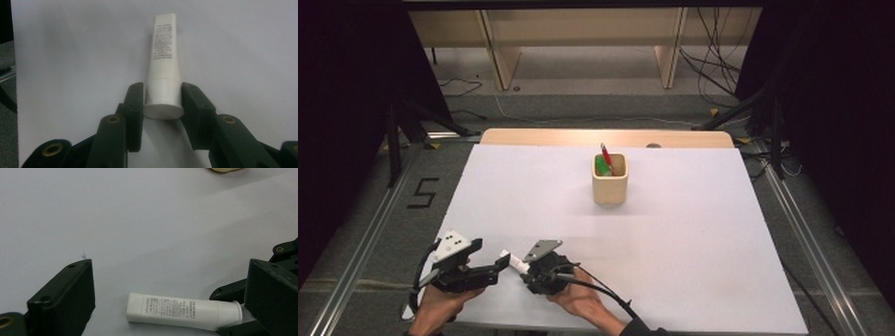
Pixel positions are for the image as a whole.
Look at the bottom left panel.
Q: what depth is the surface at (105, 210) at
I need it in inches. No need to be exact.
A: 10 in
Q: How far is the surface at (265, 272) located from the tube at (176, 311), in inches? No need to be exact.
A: 4 in
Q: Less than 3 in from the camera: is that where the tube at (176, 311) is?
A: nope
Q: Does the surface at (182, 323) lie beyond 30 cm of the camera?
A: nope
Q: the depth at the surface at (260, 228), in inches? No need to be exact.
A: 10 in
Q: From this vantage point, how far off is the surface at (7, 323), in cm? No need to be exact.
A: 6 cm
